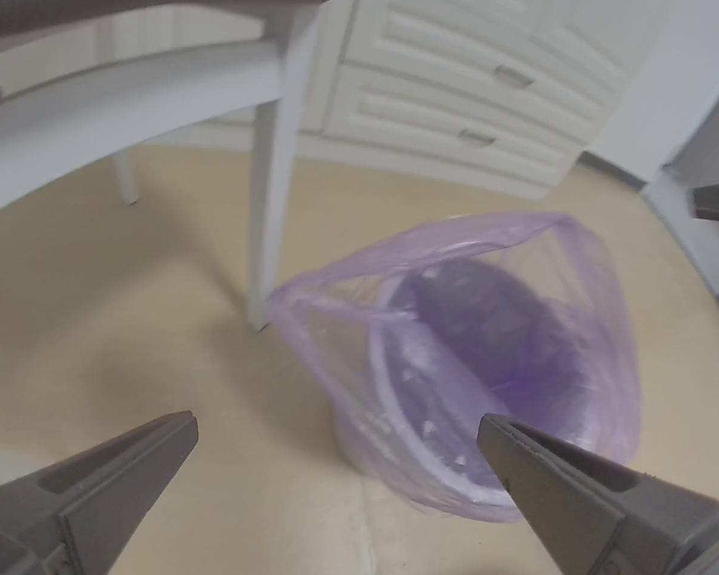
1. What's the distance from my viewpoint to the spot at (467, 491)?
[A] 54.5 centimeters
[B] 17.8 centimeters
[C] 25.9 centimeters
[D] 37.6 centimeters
[B] 17.8 centimeters
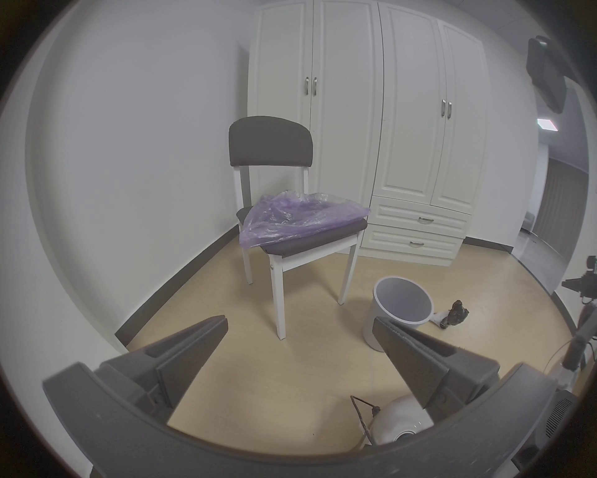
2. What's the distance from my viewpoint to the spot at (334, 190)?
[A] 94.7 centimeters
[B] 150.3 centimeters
[A] 94.7 centimeters
